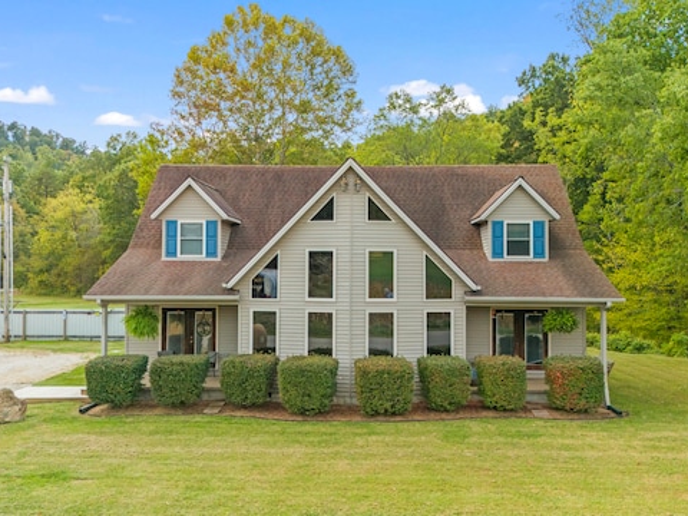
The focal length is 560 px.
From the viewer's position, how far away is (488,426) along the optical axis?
1195cm

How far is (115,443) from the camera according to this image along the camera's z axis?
1065cm

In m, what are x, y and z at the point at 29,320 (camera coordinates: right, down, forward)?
(-15.52, 3.08, 27.74)

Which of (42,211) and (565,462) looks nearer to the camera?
(565,462)

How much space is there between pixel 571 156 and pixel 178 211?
19.6m

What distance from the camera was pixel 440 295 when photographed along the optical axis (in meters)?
14.1

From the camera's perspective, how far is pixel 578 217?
89.5ft

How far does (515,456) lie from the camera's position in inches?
390

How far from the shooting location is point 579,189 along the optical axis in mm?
29091

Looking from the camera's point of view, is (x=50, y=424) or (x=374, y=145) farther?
(x=374, y=145)

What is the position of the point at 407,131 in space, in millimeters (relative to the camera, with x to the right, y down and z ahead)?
(3698, -7341, 32235)

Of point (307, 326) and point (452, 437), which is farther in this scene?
point (307, 326)

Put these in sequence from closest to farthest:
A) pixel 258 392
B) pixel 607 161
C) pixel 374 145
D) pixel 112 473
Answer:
1. pixel 112 473
2. pixel 258 392
3. pixel 607 161
4. pixel 374 145

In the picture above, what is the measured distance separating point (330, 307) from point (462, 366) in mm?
3507

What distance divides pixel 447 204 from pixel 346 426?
7.84 metres

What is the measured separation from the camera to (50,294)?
51323 mm

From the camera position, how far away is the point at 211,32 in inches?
1131

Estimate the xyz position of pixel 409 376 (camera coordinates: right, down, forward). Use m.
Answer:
(1.50, 2.71, 12.79)

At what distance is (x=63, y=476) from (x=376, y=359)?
6.92 metres

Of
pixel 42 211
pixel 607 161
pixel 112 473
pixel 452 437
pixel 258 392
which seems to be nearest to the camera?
pixel 112 473

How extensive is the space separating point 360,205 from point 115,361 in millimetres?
7048

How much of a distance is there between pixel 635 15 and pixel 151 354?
19.0 m

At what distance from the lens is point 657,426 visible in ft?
39.6
